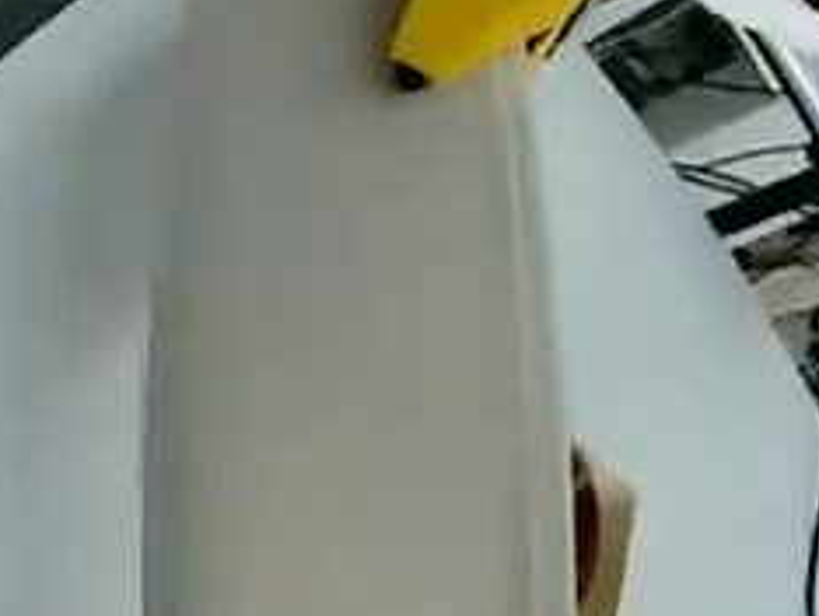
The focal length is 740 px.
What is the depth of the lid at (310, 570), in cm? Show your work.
True span ≈ 5.8 cm
Edge pixels: (145, 570), (572, 570)
Span in the image = 572 − 145 = 427 px
Depth = focal length × true span ÷ span in the image = 740 × 5.8 ÷ 427 = 10.1 cm
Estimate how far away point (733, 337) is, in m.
0.473
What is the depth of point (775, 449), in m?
0.483
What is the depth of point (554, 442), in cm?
9.9
